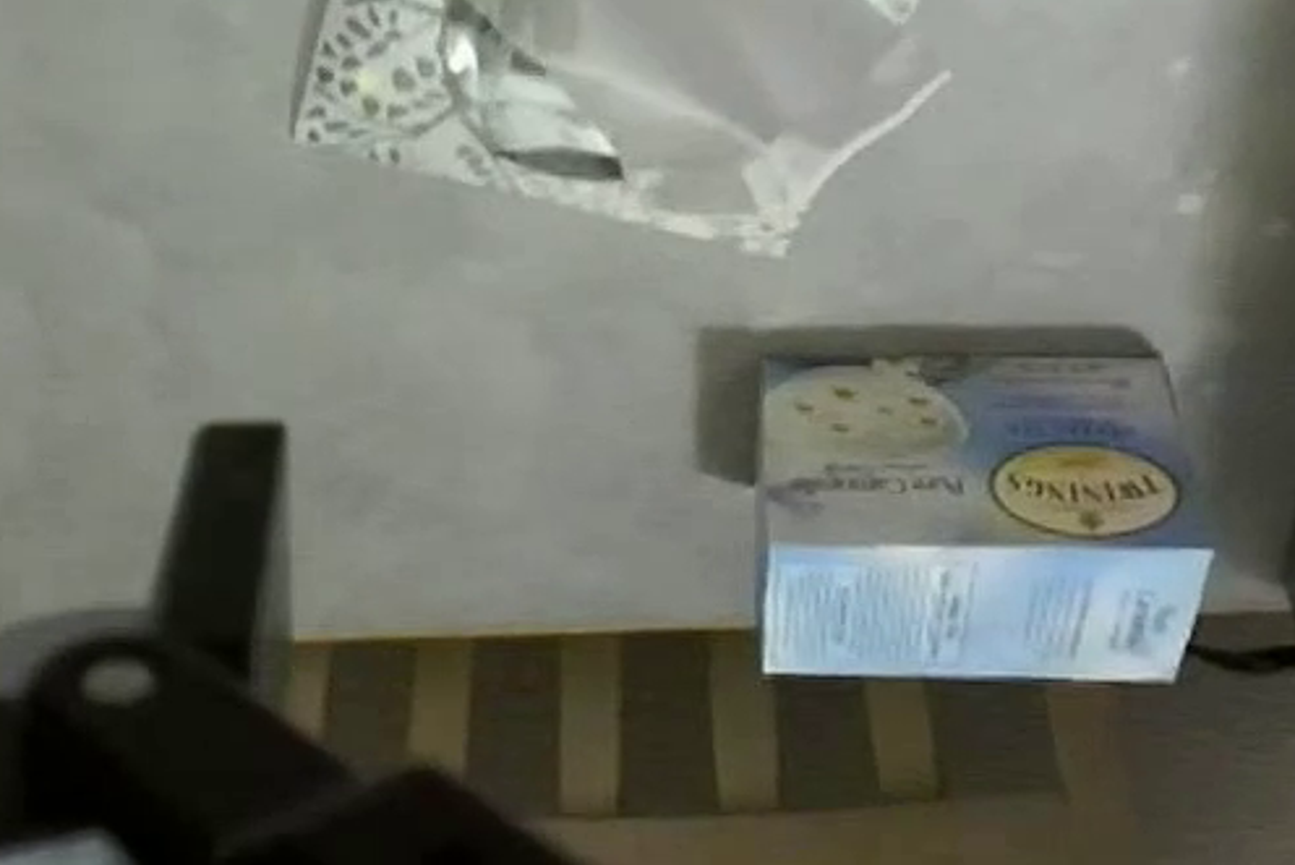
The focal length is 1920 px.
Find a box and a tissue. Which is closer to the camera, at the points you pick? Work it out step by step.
Box: pixel (990, 547), depth ≈ 55.8 cm
Tissue: pixel (664, 69), depth ≈ 32.7 cm
Depths: 32.7 < 55.8
Closer to the camera: tissue
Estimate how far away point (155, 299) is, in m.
0.637
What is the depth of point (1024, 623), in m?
0.580
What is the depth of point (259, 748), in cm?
10.8
